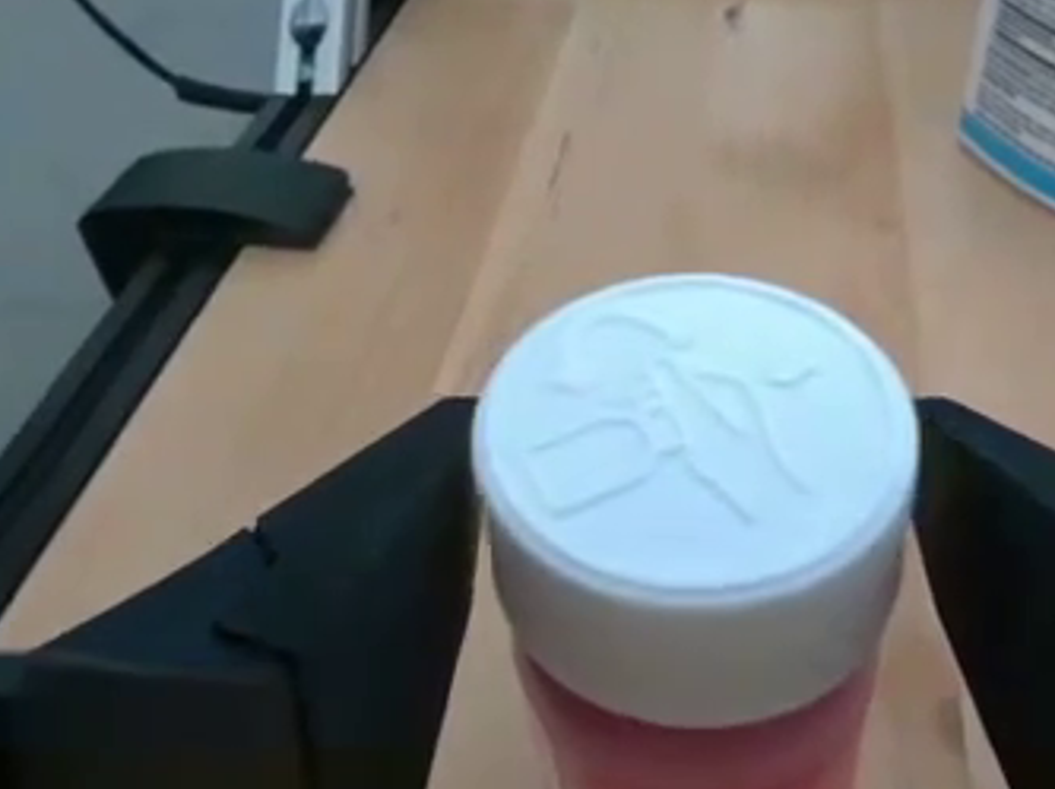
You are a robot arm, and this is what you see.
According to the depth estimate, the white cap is 8.1 centimeters from the camera.
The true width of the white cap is 3.5 centimeters.
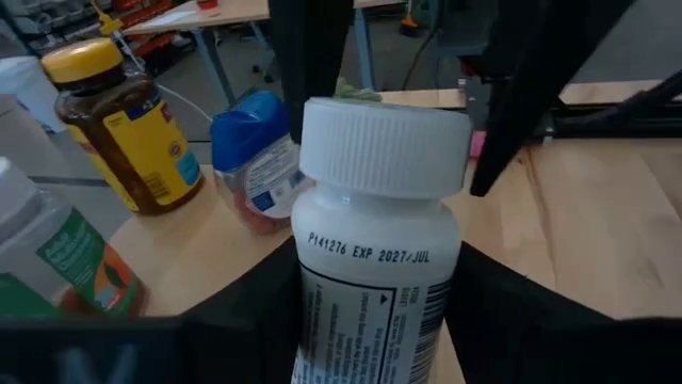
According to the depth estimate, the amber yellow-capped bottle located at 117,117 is 24.5 centimeters from the camera.
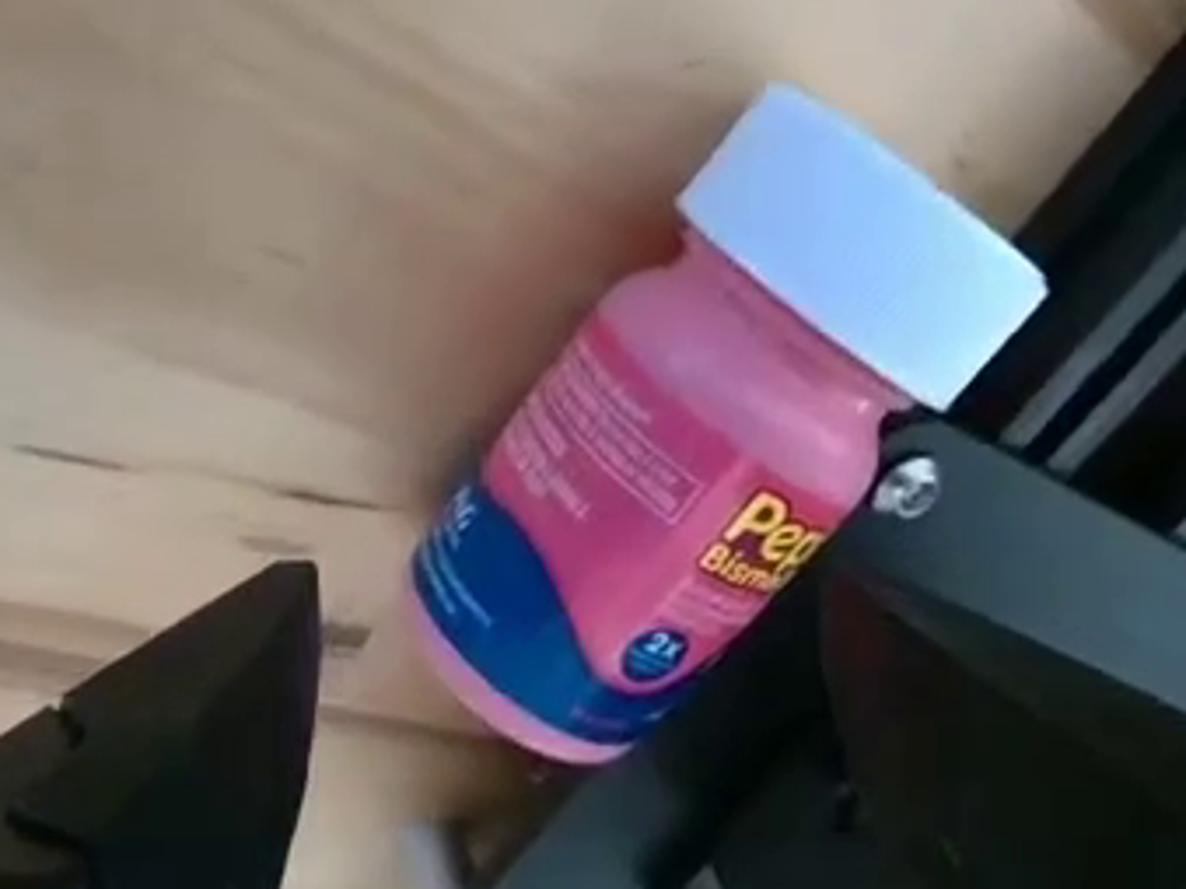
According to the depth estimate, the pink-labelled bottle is 12.2 centimeters from the camera.
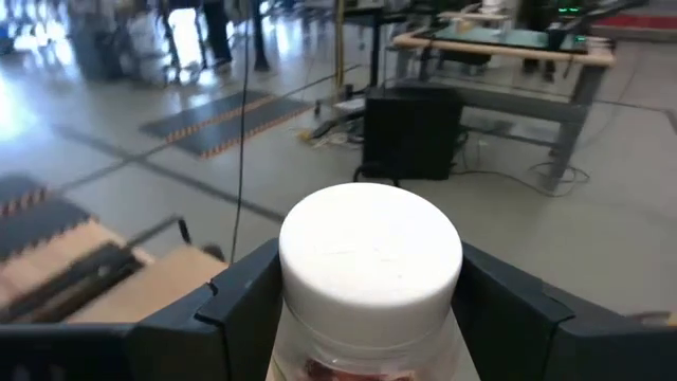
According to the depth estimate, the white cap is 8.7 centimeters from the camera.
